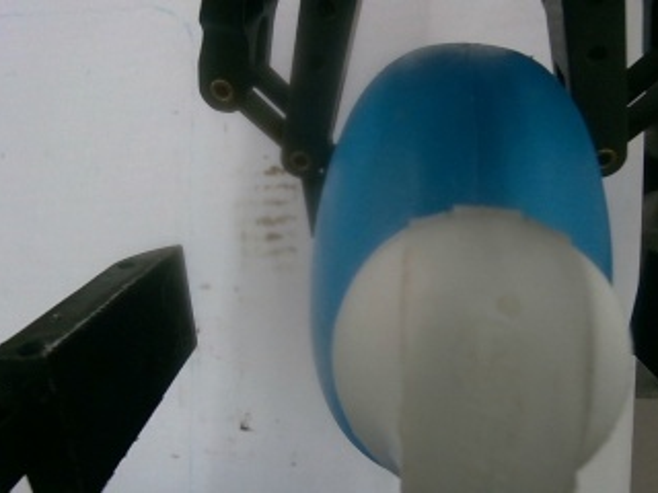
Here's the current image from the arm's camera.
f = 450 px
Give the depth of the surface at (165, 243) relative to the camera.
Around 32.7 centimetres.
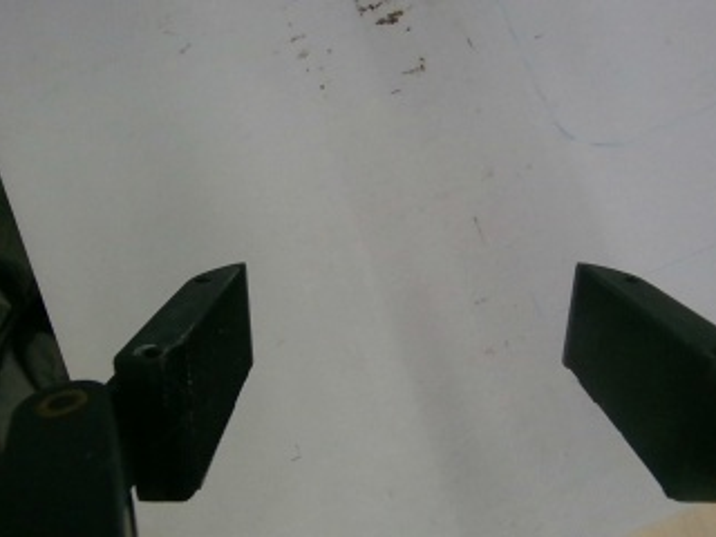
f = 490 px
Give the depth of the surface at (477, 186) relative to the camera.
Around 26.8 centimetres.
